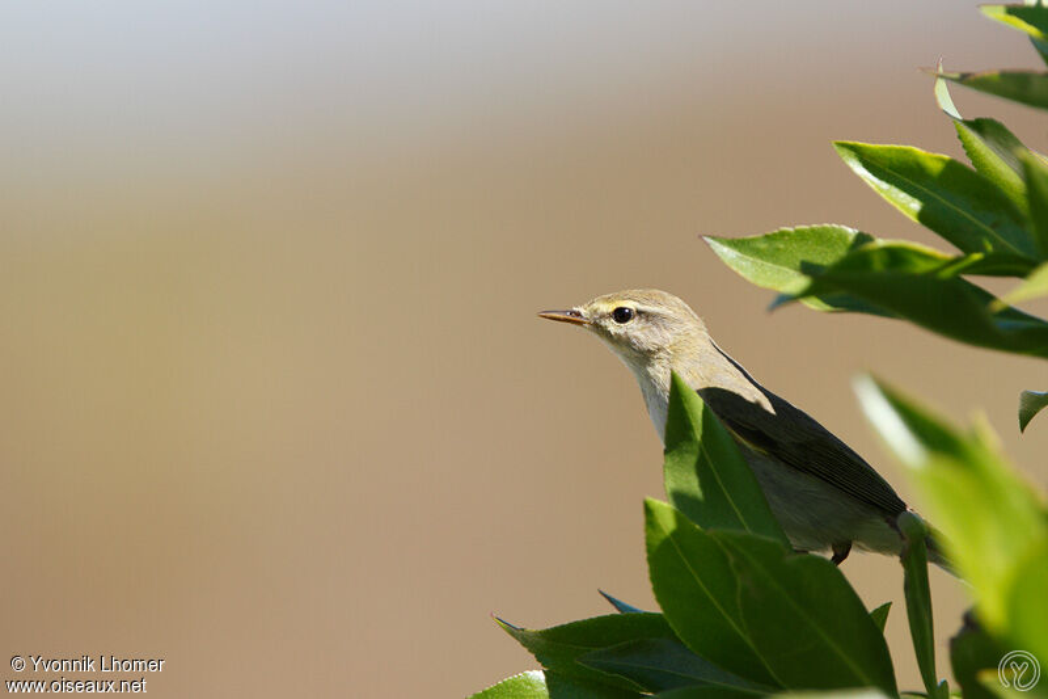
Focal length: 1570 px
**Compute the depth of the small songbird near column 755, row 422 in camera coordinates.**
0.30 meters

